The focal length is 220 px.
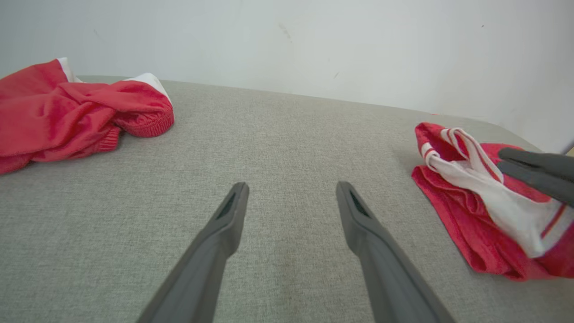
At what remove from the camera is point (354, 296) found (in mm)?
143

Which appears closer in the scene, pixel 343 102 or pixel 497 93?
pixel 343 102

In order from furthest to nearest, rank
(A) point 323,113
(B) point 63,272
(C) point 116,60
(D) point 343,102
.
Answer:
1. (C) point 116,60
2. (D) point 343,102
3. (A) point 323,113
4. (B) point 63,272

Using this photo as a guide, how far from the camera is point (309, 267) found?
5.96 inches

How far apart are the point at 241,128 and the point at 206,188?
0.099 metres

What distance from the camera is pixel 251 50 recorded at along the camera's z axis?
1.818ft

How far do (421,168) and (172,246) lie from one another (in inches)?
9.53

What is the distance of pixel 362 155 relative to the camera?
0.260 m

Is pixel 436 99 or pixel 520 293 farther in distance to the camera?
pixel 436 99

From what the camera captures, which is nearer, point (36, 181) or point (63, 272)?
point (63, 272)

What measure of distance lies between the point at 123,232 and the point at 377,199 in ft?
0.683

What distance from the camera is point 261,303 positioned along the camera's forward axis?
0.131m

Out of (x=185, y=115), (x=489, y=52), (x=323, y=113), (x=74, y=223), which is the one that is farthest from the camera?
(x=489, y=52)

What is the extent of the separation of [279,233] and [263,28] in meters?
0.514

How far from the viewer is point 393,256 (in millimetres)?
64

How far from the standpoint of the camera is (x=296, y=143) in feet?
0.845

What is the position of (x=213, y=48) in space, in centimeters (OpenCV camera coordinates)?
(-17.8, -25.9, 54.0)

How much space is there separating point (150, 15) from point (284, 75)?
0.337 metres

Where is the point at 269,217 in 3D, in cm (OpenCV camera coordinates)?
(-1.3, 5.0, 17.4)

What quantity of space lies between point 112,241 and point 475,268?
0.272 metres

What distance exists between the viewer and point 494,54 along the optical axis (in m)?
0.648

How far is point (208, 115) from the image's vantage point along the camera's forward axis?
0.918 ft

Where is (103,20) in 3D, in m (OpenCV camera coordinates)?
(-0.408, -0.300, 0.476)
